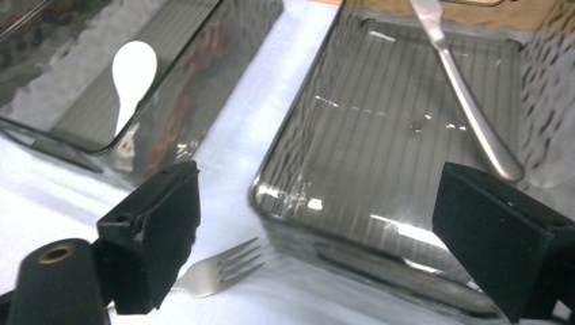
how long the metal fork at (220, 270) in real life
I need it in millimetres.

Best guess, 60 mm.

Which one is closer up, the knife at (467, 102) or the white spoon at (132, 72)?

The knife.

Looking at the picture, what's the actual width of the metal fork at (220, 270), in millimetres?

23 mm

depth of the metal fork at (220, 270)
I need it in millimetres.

194 mm from the camera.

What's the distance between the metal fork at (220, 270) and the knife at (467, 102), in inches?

It's about 8.2 in.

